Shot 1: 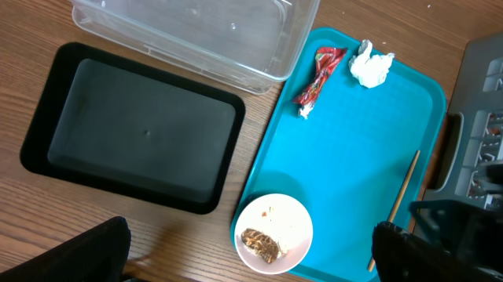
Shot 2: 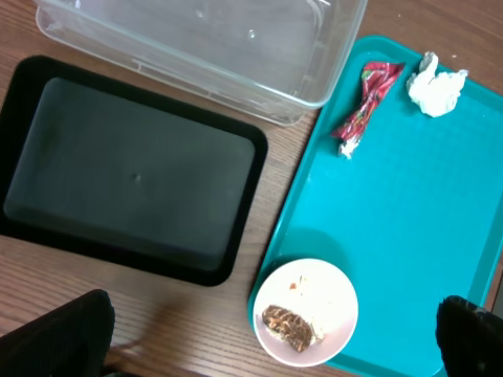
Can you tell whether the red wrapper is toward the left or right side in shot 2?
right
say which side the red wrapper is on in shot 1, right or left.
right
